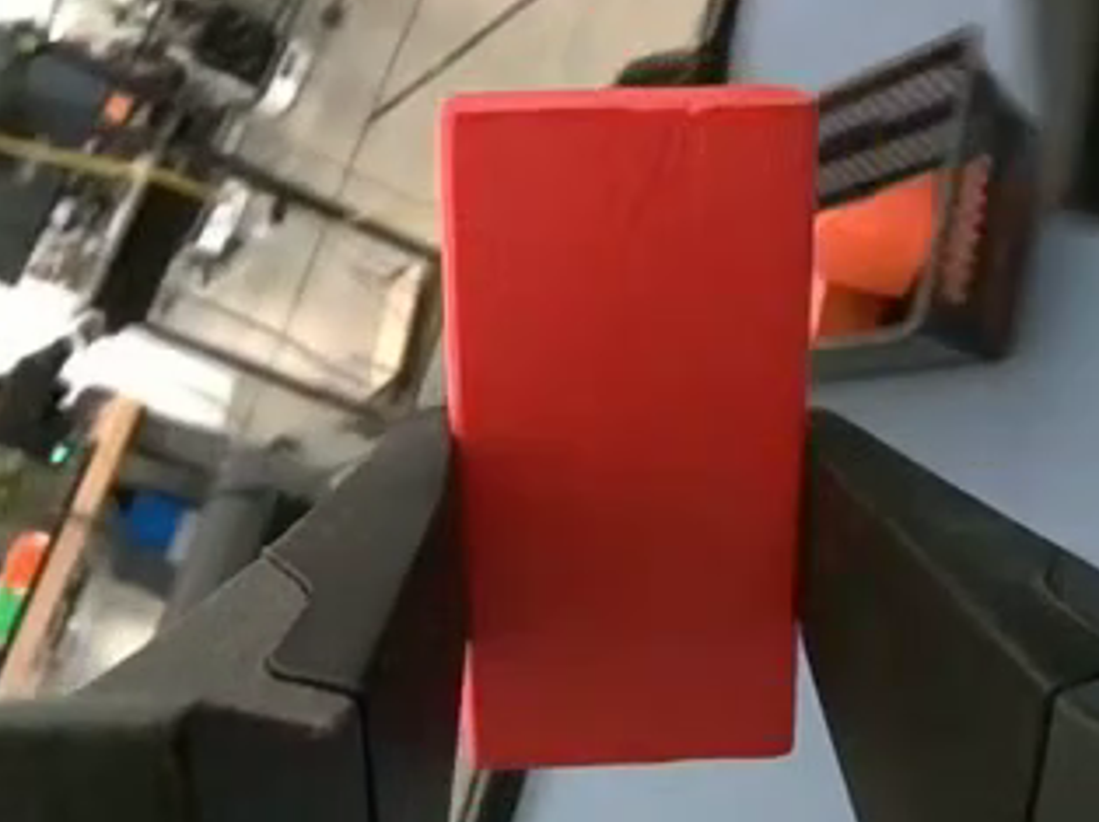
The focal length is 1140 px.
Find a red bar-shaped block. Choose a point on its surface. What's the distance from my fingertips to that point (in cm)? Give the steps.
Where the fingertips would meet: pixel (654, 459), depth ≈ 11.0 cm
Red bar-shaped block: pixel (628, 194), depth ≈ 9.4 cm
Ahead = object depth - fingertip depth = 9.4 - 11.0 = -1.6 cm
Right of the fingertips ≈ -0.4 cm
Down from the fingertips ≈ -2.5 cm
Distance = sqrt(ahead^2 + right^2 + down^2) = sqrt((-1.6)^2 + (-0.4)^2 + (-2.5)^2) = 3.0 cm
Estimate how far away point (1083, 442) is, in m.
0.34
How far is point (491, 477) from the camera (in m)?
0.09
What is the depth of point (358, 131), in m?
4.95
